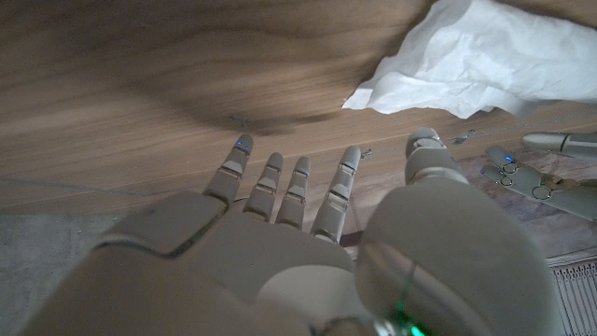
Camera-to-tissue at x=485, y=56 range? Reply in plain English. Along the camera's viewing axis, the tissue at x=485, y=56 is 10.5 centimetres out.
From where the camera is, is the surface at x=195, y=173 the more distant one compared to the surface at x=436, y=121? yes
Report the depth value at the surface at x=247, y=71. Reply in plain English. By my estimate, the surface at x=247, y=71 is 12.1 centimetres from the camera.
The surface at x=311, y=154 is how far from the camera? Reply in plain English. The surface at x=311, y=154 has a depth from the camera of 30.9 centimetres.
